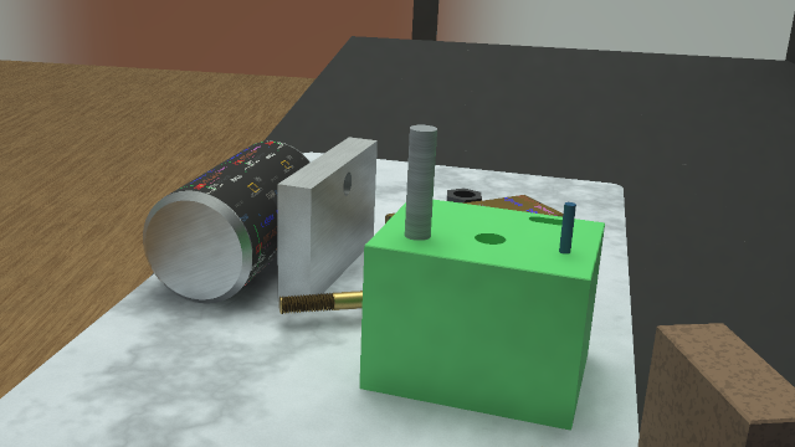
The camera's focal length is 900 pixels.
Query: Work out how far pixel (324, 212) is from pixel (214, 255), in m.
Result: 0.066
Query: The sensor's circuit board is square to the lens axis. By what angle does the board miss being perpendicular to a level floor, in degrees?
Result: 20
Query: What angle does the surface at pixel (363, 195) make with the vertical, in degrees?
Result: 0
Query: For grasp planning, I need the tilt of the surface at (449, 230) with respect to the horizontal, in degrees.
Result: 0
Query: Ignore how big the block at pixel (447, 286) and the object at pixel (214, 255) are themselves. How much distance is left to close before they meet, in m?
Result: 0.082
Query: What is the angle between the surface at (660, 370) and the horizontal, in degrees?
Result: 90
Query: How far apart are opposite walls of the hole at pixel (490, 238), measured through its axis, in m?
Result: 0.015
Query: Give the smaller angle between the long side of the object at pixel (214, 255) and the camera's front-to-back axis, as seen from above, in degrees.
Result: 14
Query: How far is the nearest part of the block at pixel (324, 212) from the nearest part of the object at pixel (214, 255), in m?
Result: 0.007
